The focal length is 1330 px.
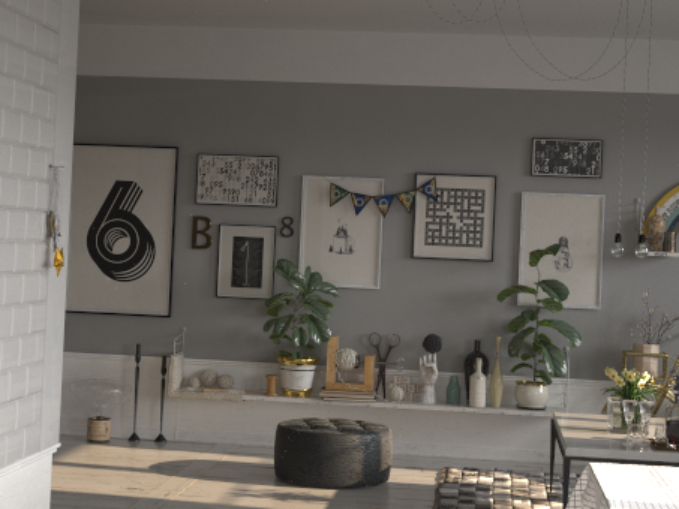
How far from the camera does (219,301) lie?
960 centimetres

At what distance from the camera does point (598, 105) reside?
30.4 ft

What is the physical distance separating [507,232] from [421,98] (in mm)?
1136

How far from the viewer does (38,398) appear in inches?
208

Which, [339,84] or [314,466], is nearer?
[314,466]

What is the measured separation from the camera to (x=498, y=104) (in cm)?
936

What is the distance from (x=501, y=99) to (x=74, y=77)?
14.6 feet

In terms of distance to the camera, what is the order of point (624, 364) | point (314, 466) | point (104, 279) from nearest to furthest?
point (314, 466), point (624, 364), point (104, 279)

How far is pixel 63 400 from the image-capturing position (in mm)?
9730

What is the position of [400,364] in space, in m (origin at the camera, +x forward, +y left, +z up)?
(9.45, -0.44, -0.78)

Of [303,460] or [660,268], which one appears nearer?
[303,460]

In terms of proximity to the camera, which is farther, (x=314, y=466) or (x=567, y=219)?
(x=567, y=219)

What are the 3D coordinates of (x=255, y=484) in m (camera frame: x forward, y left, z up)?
(8.05, 0.51, -1.39)

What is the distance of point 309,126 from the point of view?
951cm

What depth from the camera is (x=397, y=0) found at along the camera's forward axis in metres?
8.19

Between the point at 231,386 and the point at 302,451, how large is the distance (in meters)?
1.58

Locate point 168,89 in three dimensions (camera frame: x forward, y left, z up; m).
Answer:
(9.63, 1.24, 1.21)

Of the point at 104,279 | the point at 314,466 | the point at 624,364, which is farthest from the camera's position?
the point at 104,279

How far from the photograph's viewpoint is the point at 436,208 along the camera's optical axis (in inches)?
370

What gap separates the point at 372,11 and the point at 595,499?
5.11 metres

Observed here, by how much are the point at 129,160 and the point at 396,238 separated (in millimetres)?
2023

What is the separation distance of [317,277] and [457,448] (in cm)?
157

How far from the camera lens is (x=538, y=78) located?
30.6 ft
